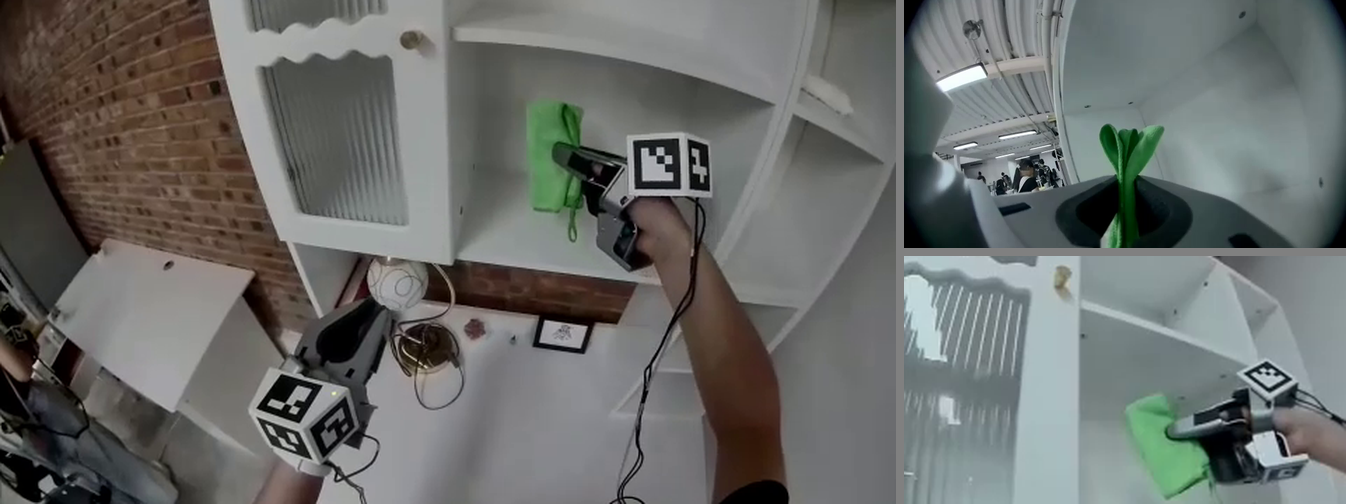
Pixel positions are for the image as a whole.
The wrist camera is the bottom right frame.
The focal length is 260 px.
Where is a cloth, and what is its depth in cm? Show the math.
Position in the image: (1166, 445)
Endpoints: (1143, 398), (1189, 487)
Size in the image = sqrt((1189 - 1143)**2 + (487 - 398)**2) = 100 px
Real size ~ 14.7 cm
Depth = focal length * real size / size in the image = 260 * 14.7 / 100 = 38.2 cm
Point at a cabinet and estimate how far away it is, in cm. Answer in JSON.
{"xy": [1114, 367], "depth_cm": 47.7}
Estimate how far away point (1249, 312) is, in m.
0.747
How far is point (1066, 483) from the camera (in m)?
0.231
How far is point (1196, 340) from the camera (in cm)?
42.2
